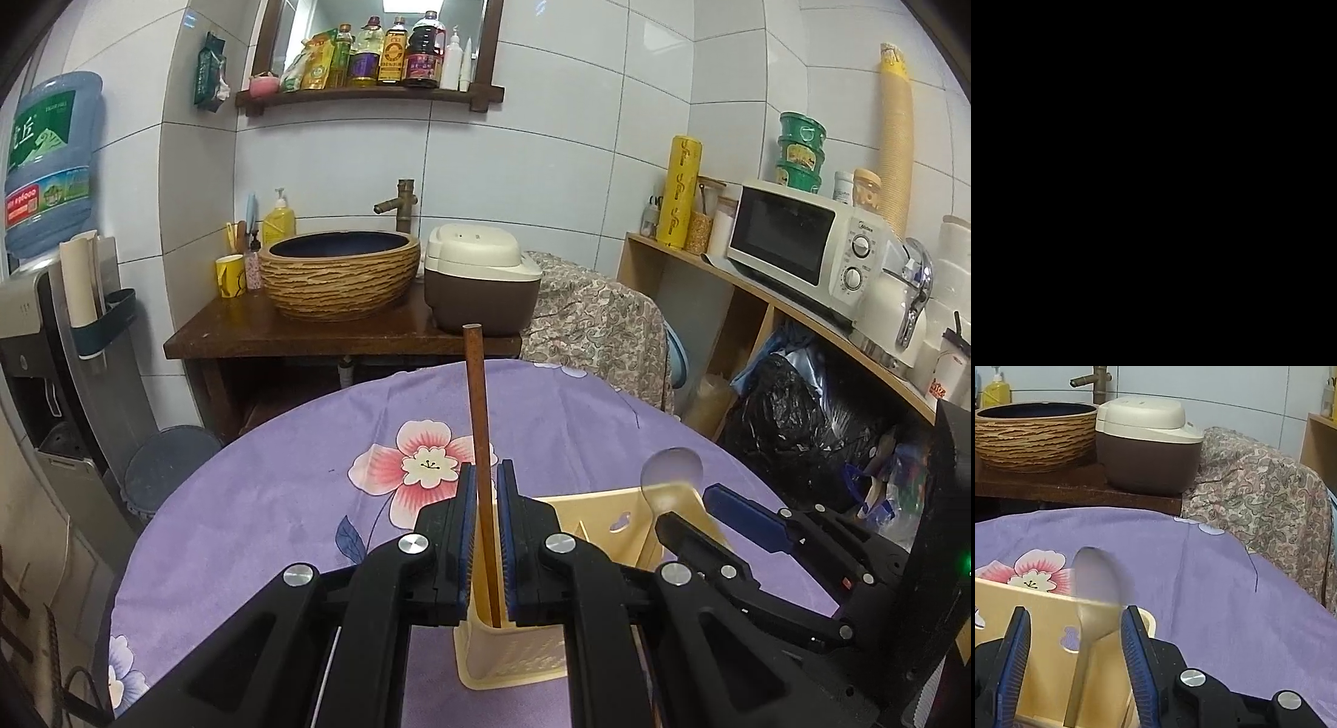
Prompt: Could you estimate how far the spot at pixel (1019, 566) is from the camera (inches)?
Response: 16.2

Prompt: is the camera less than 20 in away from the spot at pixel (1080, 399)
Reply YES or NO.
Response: NO.

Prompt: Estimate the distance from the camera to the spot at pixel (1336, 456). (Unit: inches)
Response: 43.2

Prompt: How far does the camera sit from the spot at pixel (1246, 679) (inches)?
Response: 12.1

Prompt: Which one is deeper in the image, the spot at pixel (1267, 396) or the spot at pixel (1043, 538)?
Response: spot at pixel (1267, 396)

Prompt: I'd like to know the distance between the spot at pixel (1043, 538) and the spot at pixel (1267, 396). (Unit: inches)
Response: 37.0

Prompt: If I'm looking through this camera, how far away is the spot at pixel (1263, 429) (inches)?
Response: 42.6

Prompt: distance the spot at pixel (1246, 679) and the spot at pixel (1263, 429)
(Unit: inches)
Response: 38.8

